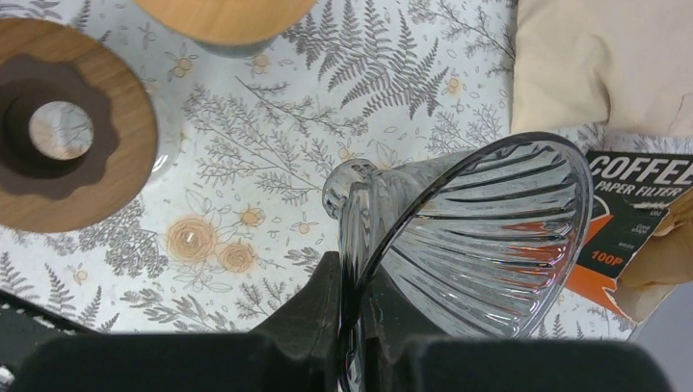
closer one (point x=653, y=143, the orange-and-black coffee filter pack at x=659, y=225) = orange-and-black coffee filter pack at x=659, y=225
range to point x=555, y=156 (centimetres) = 15.1
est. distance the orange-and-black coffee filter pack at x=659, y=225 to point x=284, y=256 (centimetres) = 30.3
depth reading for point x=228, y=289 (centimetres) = 37.3
